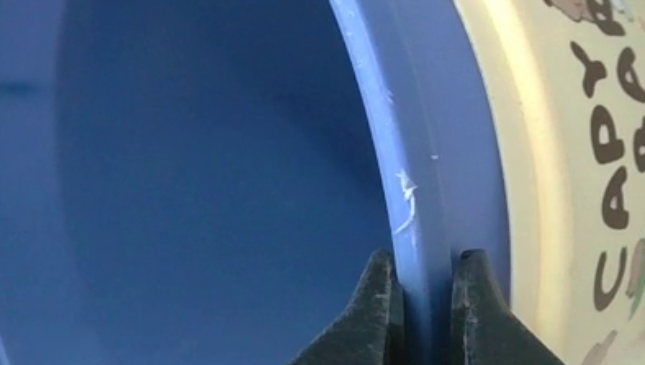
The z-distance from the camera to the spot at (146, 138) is 11.9 inches.
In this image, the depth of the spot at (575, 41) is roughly 6.9 inches.
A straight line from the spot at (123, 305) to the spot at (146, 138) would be 2.7 inches long.
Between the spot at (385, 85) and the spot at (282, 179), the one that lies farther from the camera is the spot at (282, 179).
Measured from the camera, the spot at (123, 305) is 12.0 inches away.
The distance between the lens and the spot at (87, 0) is 10.9 inches.
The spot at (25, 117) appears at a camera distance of 11.5 inches.
